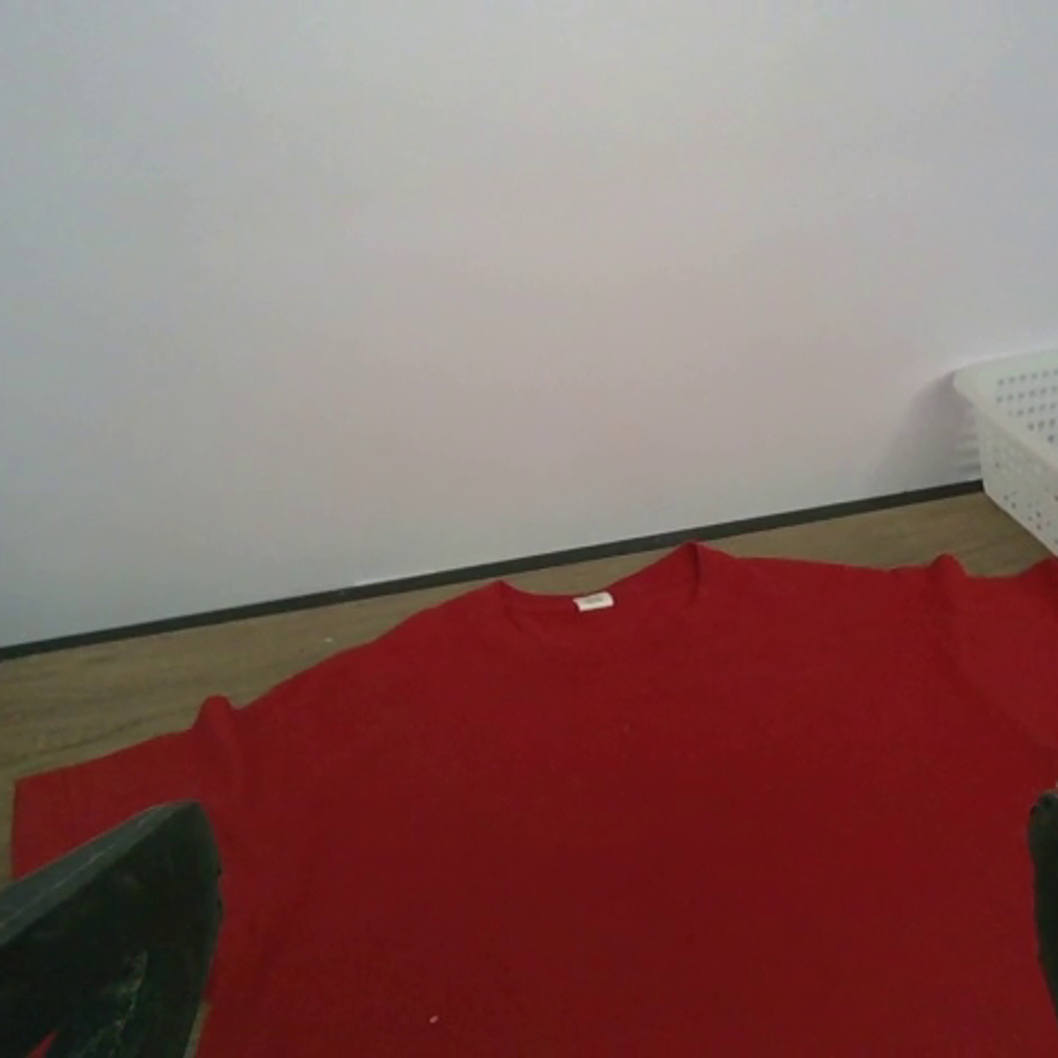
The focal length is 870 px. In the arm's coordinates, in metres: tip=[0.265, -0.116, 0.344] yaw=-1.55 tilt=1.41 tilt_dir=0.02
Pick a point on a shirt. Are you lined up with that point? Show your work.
Shirt: pixel (706, 814)
Spot straight below the gripper: below the image
Gap right in the image ≈ 0.038 m
Gap up in the image ≈ 0.253 m
Image right, in the arm's axes = (cos(yaw), sin(yaw)) = (cos(-1.55), sin(-1.55)) = (0.021, -1.000)
Image up, in the arm's axes = (-sin(yaw), cos(yaw)) = (1.000, 0.021)
Move = gap right × image right + gap up × image up = 0.038 × (0.021, -1.000) + 0.253 × (1.000, 0.021) = (0.254, -0.033) m
New position = tip + move = (0.265, -0.116) + (0.254, -0.033) = (0.519, -0.149) m
Length of the move = √(0.254² + (-0.033)²) = 0.256 m
Lined up (within 0.02 m)? 0.256 ≥ 0.02, so no
